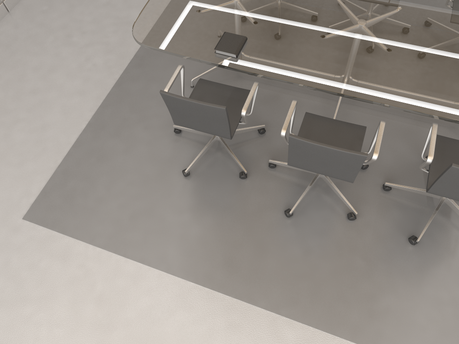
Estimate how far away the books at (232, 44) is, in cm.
261.9
